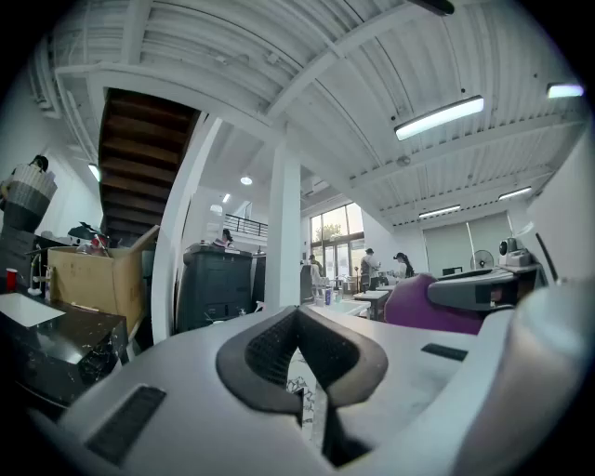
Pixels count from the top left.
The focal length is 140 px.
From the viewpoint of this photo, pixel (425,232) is 13.1 feet away.
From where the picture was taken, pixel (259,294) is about 4.6 feet away.
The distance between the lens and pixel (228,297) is 3.3 feet.
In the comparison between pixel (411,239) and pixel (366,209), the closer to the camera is pixel (366,209).
